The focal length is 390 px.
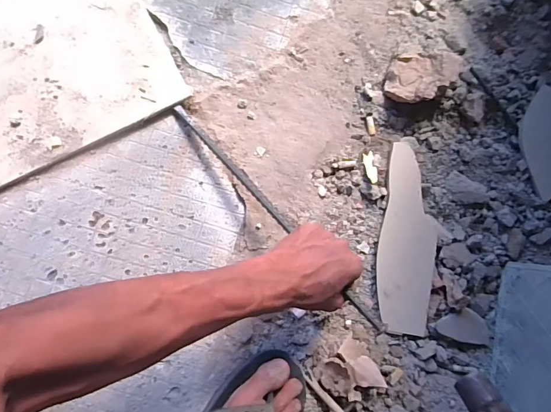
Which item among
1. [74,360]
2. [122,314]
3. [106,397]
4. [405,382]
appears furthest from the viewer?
[405,382]

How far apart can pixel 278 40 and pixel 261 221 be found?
26.8 cm

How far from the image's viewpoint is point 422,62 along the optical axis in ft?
1.85

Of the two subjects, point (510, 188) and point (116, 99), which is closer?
point (116, 99)

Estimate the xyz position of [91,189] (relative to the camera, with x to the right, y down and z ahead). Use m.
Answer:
(-0.246, -0.022, 0.524)

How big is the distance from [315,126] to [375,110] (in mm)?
97

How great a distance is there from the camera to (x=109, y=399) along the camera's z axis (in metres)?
0.50

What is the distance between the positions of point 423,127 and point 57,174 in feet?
1.71

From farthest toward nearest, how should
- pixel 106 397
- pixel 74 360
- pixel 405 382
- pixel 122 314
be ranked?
1. pixel 405 382
2. pixel 106 397
3. pixel 122 314
4. pixel 74 360

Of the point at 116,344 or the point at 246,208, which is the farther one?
the point at 246,208

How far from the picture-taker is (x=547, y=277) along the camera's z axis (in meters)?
0.54

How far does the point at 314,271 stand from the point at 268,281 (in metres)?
0.05

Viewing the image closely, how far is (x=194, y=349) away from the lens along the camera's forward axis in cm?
51.7

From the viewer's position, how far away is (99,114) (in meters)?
0.52

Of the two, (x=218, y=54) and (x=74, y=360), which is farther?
(x=218, y=54)

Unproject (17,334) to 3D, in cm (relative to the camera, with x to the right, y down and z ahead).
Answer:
(-15.4, 7.7, 23.5)

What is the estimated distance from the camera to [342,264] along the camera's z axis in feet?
1.35

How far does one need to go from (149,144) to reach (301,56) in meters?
0.25

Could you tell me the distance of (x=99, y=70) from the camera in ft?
1.73

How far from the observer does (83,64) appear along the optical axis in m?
0.53

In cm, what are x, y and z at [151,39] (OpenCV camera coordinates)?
(-17.1, -23.0, 54.0)

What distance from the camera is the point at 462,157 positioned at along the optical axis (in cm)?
59.8

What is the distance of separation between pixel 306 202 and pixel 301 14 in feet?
0.92
